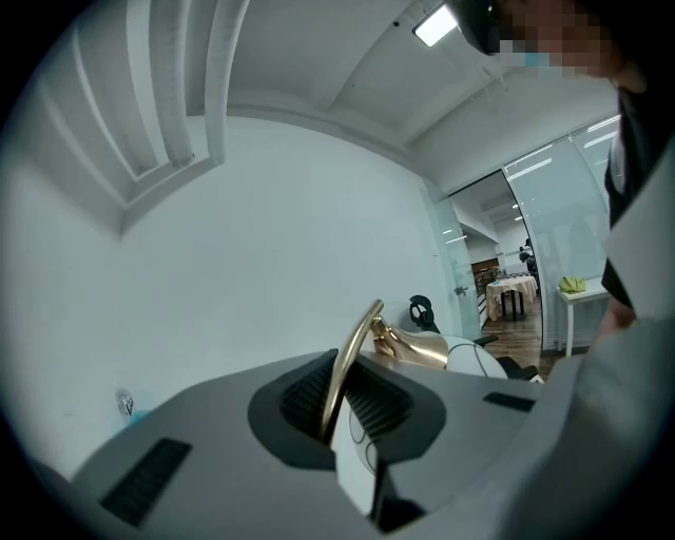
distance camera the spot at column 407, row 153 approx. 2.094 meters
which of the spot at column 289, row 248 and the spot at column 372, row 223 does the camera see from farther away the spot at column 372, row 223
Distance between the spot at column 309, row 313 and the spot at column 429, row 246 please approx. 1.331 meters
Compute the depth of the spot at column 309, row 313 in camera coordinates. approx. 0.767 meters
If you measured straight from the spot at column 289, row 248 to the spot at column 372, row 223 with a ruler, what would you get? approx. 0.636 meters
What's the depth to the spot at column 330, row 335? approx. 0.793 meters
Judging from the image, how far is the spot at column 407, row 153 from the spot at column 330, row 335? approx. 2.810 meters
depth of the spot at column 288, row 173 approx. 0.860 meters
